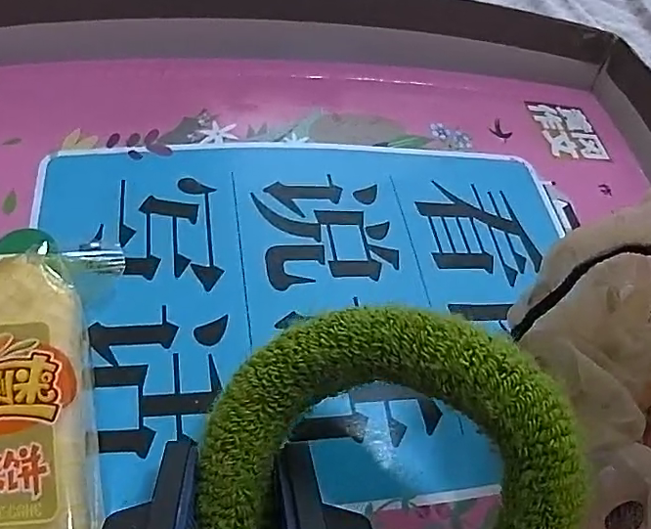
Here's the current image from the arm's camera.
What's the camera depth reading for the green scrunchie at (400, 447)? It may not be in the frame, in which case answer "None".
approx. 137 millimeters
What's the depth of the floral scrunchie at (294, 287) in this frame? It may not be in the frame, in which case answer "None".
None
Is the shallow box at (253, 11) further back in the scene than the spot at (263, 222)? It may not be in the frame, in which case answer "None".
yep
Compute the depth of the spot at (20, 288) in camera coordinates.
approx. 113 millimeters
